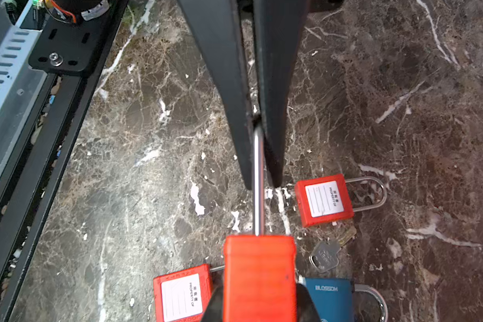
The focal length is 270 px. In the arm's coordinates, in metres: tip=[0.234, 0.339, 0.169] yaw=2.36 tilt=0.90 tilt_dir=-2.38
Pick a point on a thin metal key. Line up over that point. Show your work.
Thin metal key: at (324, 259)
Spot straight below the gripper: (253, 298)
Offset right in the picture ≈ 0.071 m
Offset up in the picture ≈ 0.019 m
Picture right, in the arm's axes = (cos(yaw), sin(yaw)) = (cos(2.36), sin(2.36)) = (-0.710, 0.704)
Picture up, in the arm's axes = (-sin(yaw), cos(yaw)) = (-0.704, -0.710)
Move = offset right × picture right + offset up × picture up = 0.071 × (-0.710, 0.704) + 0.019 × (-0.704, -0.710) = (-0.064, 0.036) m
Goal = tip + move = (0.234, 0.339) + (-0.064, 0.036) = (0.170, 0.375) m
Length of the move = √((-0.064)² + 0.036²) = 0.073 m
Lined up before the move (within 0.02 m)? 0.073 ≥ 0.02, so no
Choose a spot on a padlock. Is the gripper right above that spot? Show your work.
Padlock: at (324, 202)
Spot straight below the gripper: (253, 298)
Offset right in the picture ≈ 0.071 m
Offset up in the picture ≈ 0.063 m
Picture right, in the arm's axes = (cos(yaw), sin(yaw)) = (cos(2.36), sin(2.36)) = (-0.710, 0.704)
Picture up, in the arm's axes = (-sin(yaw), cos(yaw)) = (-0.704, -0.710)
Move = offset right × picture right + offset up × picture up = 0.071 × (-0.710, 0.704) + 0.063 × (-0.704, -0.710) = (-0.095, 0.005) m
Goal = tip + move = (0.234, 0.339) + (-0.095, 0.005) = (0.139, 0.344) m
Length of the move = √((-0.095)² + 0.005²) = 0.095 m
Lined up (within 0.02 m)? 0.095 ≥ 0.02, so no
